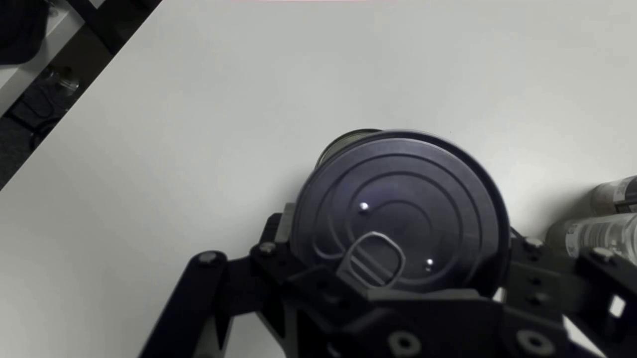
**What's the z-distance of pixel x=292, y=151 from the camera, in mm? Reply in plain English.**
Seen from the camera, pixel x=292, y=151 lies at a depth of 354 millimeters.

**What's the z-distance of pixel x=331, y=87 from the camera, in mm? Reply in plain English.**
Seen from the camera, pixel x=331, y=87 lies at a depth of 361 millimeters.

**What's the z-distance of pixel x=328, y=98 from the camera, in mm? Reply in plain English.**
Seen from the camera, pixel x=328, y=98 lies at a depth of 360 millimeters.

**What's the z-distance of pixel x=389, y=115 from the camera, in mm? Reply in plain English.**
Seen from the camera, pixel x=389, y=115 lies at a depth of 346 millimeters.

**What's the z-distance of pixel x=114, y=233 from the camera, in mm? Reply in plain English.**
Seen from the camera, pixel x=114, y=233 lies at a depth of 370 millimeters.

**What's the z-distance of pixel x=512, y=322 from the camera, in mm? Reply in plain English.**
Seen from the camera, pixel x=512, y=322 lies at a depth of 77 millimeters.

